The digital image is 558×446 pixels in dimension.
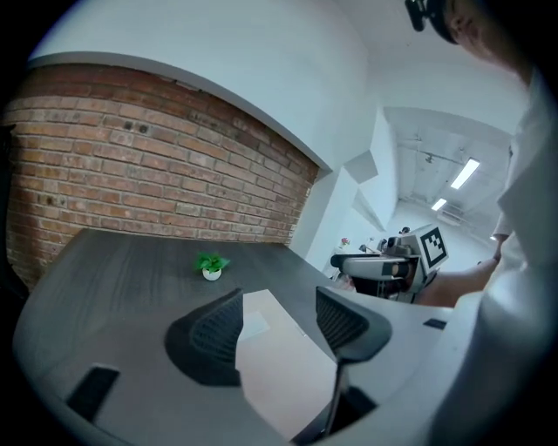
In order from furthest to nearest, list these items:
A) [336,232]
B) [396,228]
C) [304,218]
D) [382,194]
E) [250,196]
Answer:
[396,228] > [382,194] > [336,232] > [304,218] > [250,196]

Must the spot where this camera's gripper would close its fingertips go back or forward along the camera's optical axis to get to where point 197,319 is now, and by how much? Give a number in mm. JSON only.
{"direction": "back", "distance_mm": 62}

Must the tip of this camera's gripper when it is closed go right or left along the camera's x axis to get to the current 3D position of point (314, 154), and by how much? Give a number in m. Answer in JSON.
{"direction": "right", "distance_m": 0.206}

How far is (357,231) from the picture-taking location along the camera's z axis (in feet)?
7.21

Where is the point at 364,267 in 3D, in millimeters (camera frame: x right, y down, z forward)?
(119, 61, 160)

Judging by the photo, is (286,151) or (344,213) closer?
(286,151)

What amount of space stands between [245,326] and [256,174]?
2.183 ft

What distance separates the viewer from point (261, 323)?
261 mm

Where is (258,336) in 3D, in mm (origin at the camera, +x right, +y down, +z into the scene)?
(-43, 237, 225)

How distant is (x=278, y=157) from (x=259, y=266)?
0.61 metres

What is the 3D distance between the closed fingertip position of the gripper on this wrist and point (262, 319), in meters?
0.25

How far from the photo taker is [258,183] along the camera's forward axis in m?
0.71

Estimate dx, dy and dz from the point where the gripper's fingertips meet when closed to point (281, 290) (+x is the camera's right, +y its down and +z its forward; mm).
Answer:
(2, 210, 378)

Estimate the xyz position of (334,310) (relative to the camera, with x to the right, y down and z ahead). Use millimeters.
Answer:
(34, 52, 68)

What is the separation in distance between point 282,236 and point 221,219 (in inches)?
19.20

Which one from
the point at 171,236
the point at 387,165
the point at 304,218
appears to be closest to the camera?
the point at 171,236

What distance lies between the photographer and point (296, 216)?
1.00 meters

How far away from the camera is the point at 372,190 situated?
5.009ft

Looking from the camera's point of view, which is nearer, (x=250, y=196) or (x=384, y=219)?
(x=250, y=196)

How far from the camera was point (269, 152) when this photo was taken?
678 millimetres

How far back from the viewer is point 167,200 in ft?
1.53

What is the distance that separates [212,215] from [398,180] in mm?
4493

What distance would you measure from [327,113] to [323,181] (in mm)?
460

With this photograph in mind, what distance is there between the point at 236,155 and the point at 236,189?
0.558 ft

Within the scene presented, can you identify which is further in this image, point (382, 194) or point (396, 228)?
point (396, 228)

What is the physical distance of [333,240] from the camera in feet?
3.76

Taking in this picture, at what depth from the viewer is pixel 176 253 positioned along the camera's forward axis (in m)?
0.44
